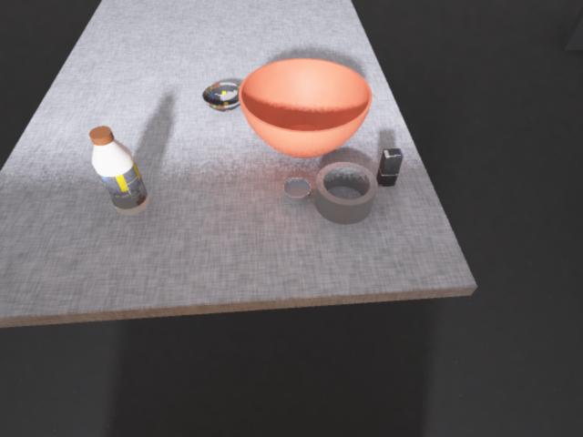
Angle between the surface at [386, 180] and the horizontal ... 90°
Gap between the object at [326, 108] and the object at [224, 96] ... 2.7 in
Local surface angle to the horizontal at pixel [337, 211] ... 90°
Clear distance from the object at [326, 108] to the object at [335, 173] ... 1.0 in
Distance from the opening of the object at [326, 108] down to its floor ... 4.2 in
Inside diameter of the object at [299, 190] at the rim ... 1.8 in
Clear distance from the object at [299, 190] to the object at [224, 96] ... 9.4 in
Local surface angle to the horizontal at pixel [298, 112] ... 47°
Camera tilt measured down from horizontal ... 50°
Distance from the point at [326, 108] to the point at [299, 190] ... 8.1 in
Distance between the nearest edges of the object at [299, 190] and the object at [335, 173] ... 0.3 in
